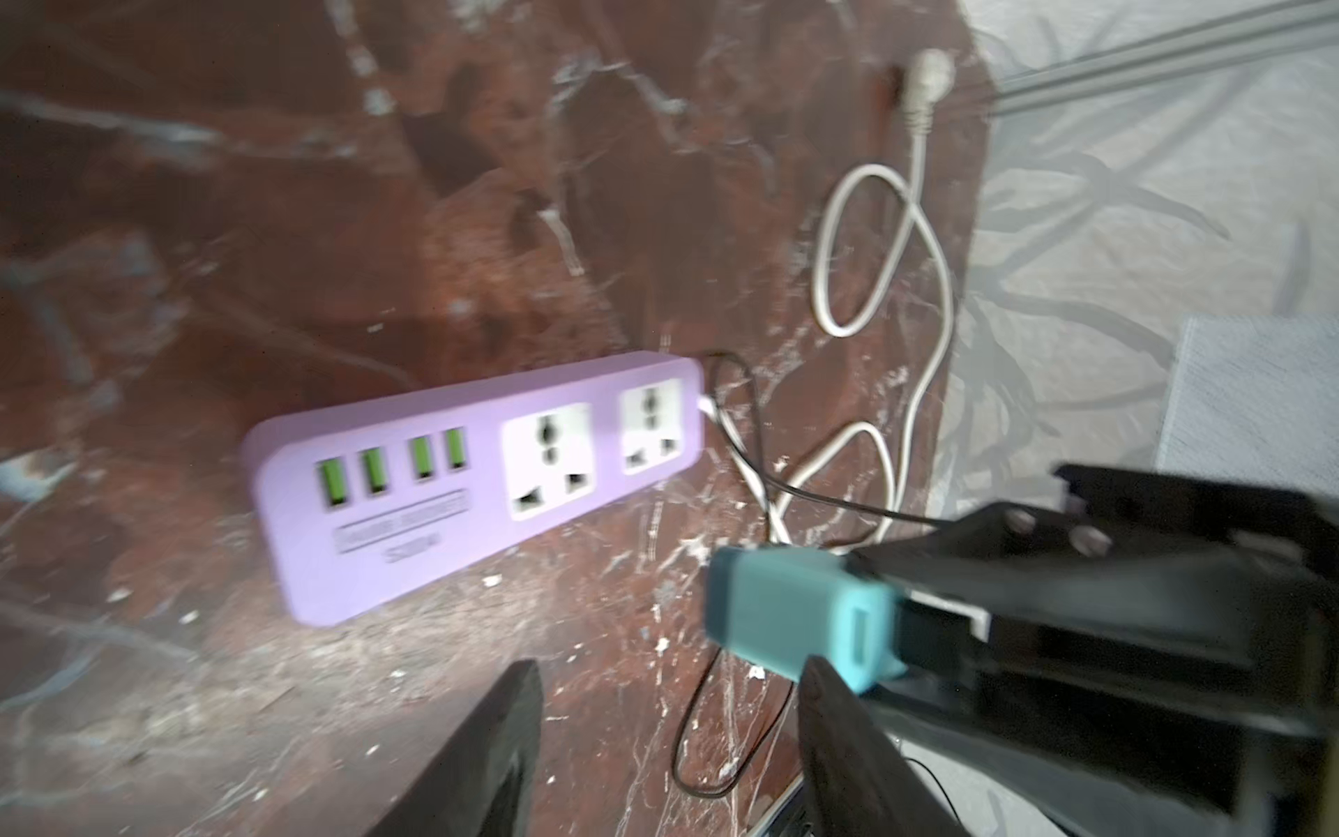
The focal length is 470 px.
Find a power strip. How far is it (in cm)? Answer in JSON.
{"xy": [397, 486], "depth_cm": 13.3}
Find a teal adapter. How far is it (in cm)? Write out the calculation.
Position in the image: (788, 605)
Edges: (707, 594), (892, 632)
Span in the image = √((892 - 707)² + (632 - 594)²) = 189 px
Real span ≈ 4.9 cm
Depth = focal length × real span / span in the image = 470 × 4.9 / 189 = 12.2 cm
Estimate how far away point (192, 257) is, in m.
0.12
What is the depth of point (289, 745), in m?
0.15
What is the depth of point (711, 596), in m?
0.14
